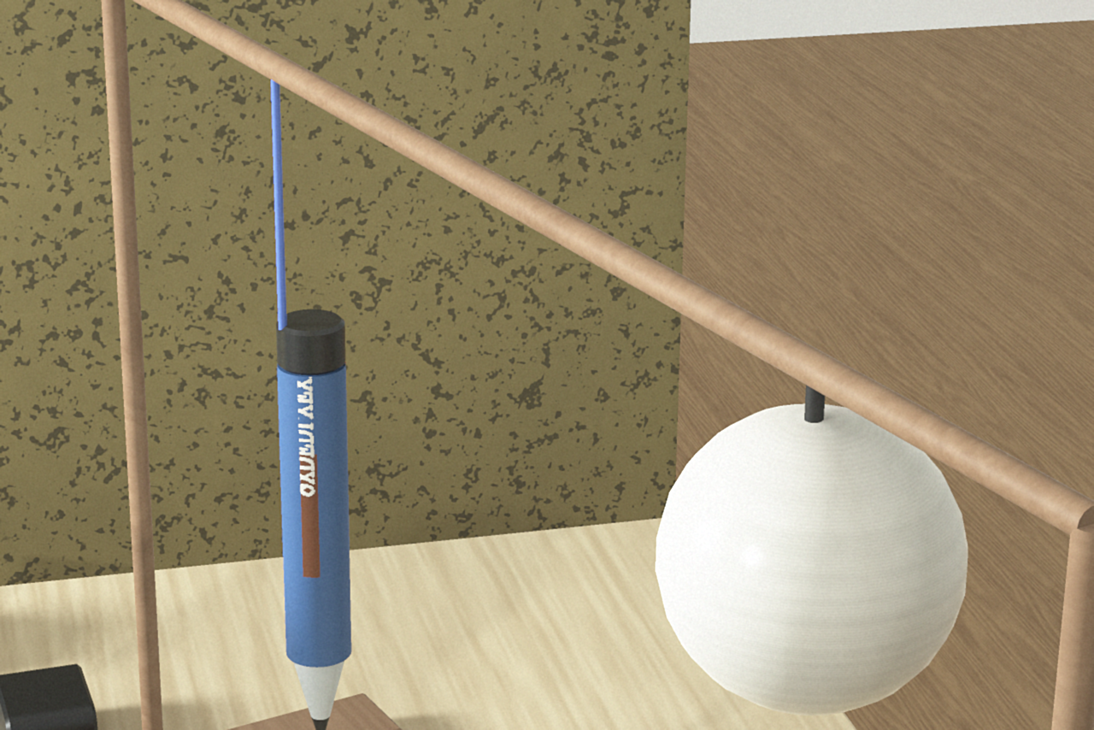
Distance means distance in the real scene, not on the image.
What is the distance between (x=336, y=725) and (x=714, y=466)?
1.320 ft

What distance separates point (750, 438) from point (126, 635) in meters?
0.500

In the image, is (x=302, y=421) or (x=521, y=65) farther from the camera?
(x=521, y=65)

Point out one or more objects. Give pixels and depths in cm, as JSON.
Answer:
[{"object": "ball", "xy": [811, 560], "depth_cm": 42.7}]

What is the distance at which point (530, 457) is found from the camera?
1046 mm

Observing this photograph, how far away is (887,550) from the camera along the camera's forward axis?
1.408ft

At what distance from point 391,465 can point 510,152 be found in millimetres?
137

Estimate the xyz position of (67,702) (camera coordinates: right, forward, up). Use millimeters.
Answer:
(-152, 816, -107)

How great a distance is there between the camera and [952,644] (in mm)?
2884

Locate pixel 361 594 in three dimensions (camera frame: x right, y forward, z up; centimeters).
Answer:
(-6.7, 93.1, -8.3)

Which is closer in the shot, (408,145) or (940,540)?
(940,540)

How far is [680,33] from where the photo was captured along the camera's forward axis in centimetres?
99.4

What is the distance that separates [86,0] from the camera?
932 millimetres

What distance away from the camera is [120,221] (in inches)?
28.44

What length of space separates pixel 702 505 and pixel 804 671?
3.3 centimetres

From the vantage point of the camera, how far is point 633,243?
1.022 meters

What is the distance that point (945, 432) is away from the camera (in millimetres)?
409

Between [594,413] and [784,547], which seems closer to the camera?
[784,547]
